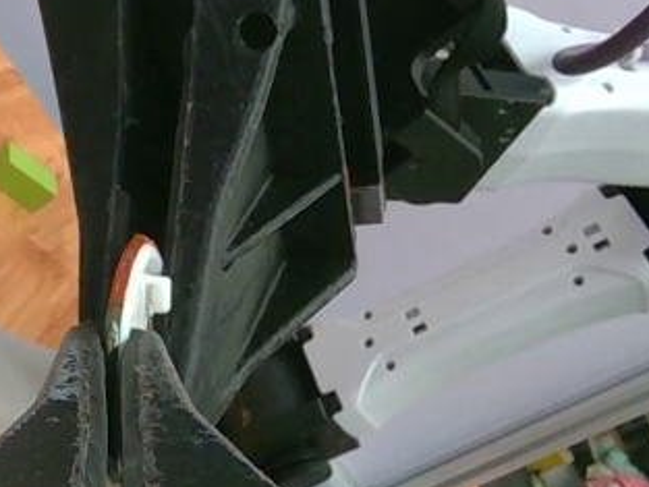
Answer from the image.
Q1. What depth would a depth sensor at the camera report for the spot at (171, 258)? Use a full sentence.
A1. The camera is separated from the spot at (171, 258) by 167 mm.

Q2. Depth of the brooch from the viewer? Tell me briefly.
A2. The camera is separated from the brooch by 152 mm.

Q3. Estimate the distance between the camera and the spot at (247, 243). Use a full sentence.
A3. The estimated depth of the spot at (247, 243) from the camera is 183 mm.

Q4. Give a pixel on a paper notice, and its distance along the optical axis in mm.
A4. This image doesn't seem to have a paper notice in it.

